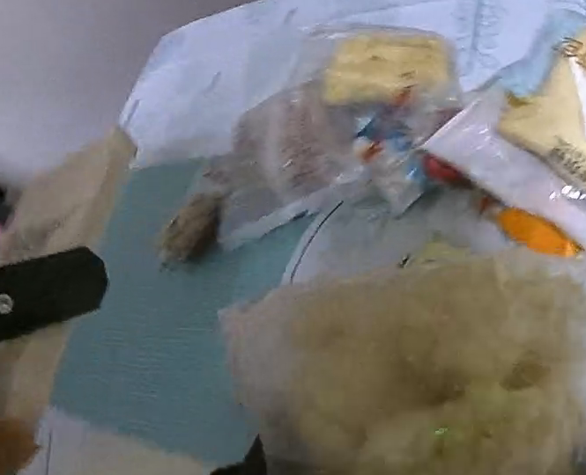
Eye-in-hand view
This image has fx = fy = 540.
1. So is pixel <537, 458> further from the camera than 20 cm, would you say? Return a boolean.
False
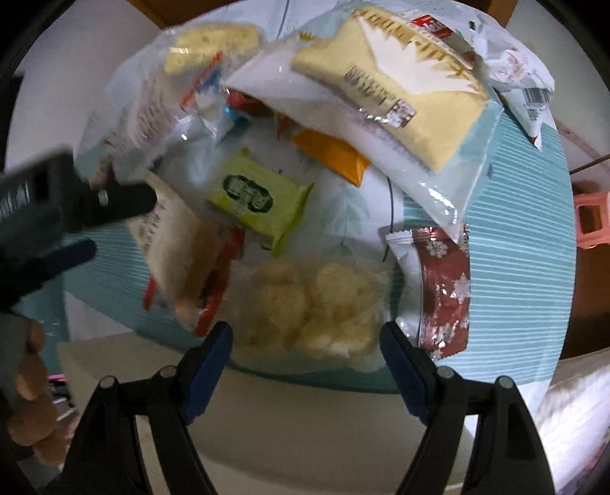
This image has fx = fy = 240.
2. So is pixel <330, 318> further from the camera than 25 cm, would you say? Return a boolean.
False
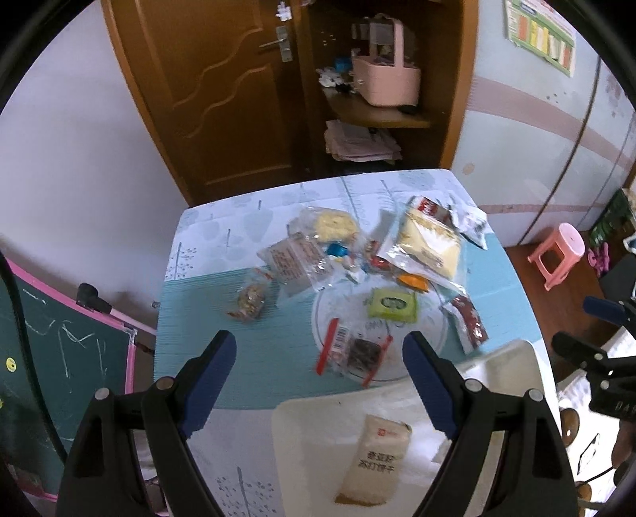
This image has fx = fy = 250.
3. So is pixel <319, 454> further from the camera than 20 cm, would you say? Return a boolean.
True
